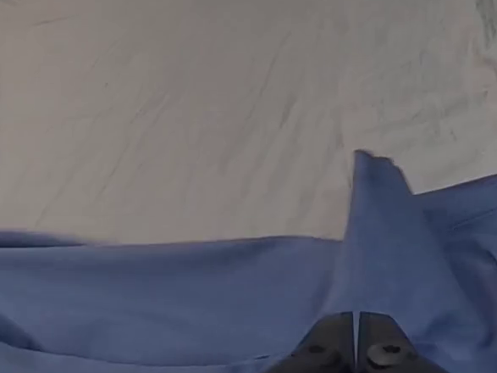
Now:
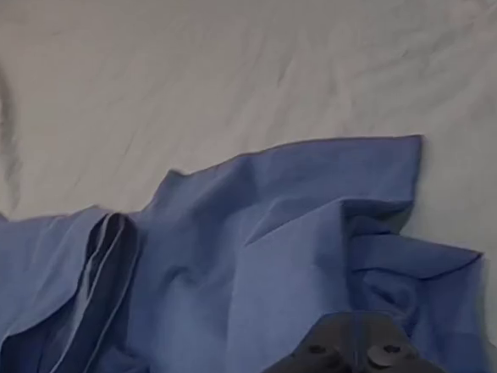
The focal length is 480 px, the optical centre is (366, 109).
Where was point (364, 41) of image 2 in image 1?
[374, 95]
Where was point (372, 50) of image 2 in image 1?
[383, 106]
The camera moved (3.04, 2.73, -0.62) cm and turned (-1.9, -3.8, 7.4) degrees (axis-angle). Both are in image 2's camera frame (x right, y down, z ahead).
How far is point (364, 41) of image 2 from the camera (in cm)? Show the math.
Match in image 1: (374, 95)
Lens distortion: small
With the camera's turn undone = (374, 95) rotated by (1.9, 3.8, -7.4) degrees = (403, 76)
Shift in x = 403 - 364 = 39 px
Pixels from centre = 403 - 366 = 37 px
Depth = (focal length * move right - pixels from centre * move ahead) / shift = (480 * 3.04 - 37 * (-0.62)) / 39 = (1459.2 - (-22.94)) / 39 = 1482.14 / 39 = 38.0 cm
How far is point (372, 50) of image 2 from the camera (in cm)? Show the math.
Match in image 1: (383, 106)
Lens distortion: small
With the camera's turn undone = (383, 106) rotated by (1.9, 3.8, -7.4) degrees = (413, 86)
Shift in x = 413 - 372 = 41 px
Pixels from centre = 413 - 366 = 47 px
Depth = (focal length * move right - pixels from centre * move ahead) / shift = (480 * 3.04 - 47 * (-0.62)) / 41 = (1459.2 - (-29.14)) / 41 = 1488.34 / 41 = 36.3 cm
